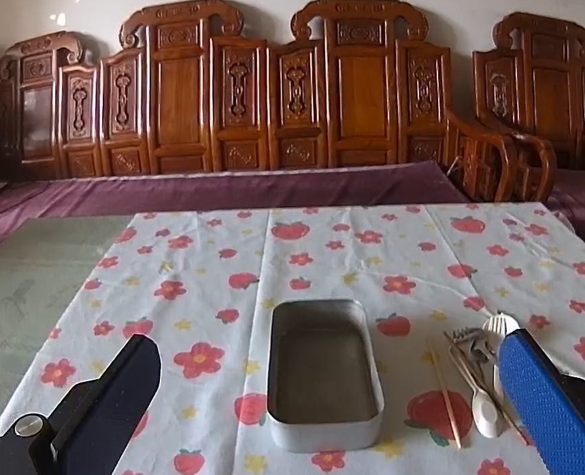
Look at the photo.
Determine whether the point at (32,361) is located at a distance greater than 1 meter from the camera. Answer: No
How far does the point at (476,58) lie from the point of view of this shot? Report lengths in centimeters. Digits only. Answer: 142.6
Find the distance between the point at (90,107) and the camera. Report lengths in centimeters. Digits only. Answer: 156.2
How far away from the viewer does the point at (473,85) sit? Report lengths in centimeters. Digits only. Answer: 147.3
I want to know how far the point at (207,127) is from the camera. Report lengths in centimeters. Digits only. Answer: 155.5
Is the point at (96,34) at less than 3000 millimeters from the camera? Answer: Yes
